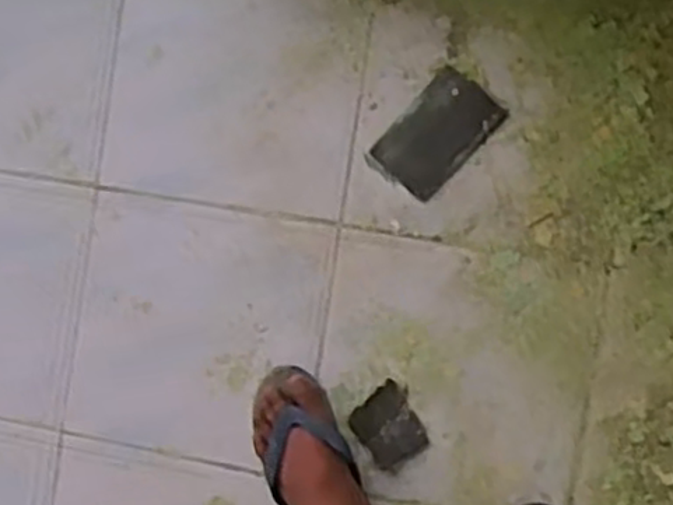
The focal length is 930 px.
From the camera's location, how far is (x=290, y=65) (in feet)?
3.445

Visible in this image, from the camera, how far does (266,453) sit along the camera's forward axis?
1.043 meters

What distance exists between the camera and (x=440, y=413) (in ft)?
3.434

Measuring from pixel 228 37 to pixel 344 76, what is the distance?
0.142 metres

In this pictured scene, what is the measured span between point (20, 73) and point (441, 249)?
1.744 ft

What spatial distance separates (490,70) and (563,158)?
0.409 feet

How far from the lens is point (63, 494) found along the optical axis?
1.095 m

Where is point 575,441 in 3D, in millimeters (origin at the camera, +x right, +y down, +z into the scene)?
(263, 208, 1033)

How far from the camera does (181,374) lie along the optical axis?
108.1cm

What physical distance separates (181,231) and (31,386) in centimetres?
25.9

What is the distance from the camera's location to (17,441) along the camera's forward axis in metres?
1.102

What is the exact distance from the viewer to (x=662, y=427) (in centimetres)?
101.9

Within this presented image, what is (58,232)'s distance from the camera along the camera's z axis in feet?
3.536

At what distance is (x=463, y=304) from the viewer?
40.75 inches

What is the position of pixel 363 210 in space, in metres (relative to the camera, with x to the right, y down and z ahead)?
(0.030, -0.047, 1.047)

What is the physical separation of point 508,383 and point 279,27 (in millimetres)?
477

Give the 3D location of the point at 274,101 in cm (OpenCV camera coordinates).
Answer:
(-7.1, -17.3, 105.7)

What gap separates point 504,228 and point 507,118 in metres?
0.121
